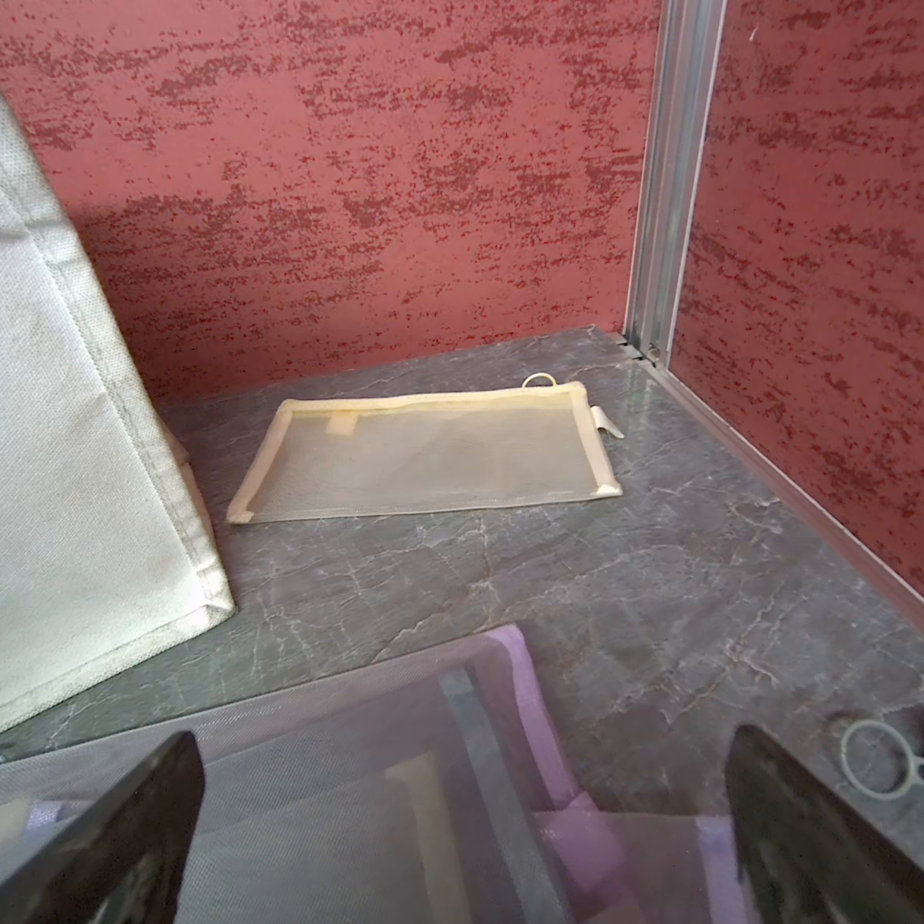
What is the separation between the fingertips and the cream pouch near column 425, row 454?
259 millimetres.
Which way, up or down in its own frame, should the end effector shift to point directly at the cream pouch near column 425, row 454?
Down.
